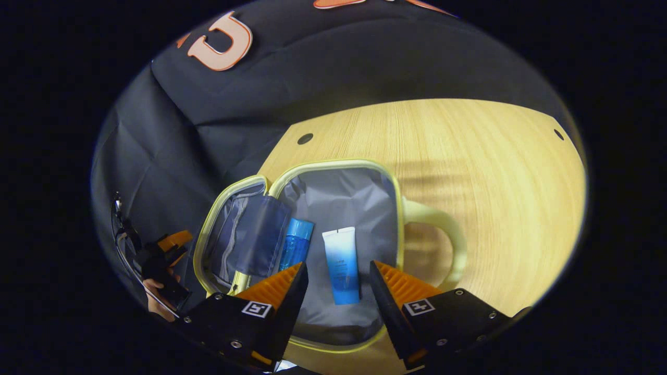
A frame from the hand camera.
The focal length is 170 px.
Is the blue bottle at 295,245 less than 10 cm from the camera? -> no
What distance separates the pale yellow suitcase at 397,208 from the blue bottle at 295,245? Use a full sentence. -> As the crow flies, the pale yellow suitcase at 397,208 to the blue bottle at 295,245 is 16.4 cm.
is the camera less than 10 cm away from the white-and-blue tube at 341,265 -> no
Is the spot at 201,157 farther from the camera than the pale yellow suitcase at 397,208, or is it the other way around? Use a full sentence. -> Comparing the pale yellow suitcase at 397,208 and the spot at 201,157, the more distant object is the spot at 201,157.
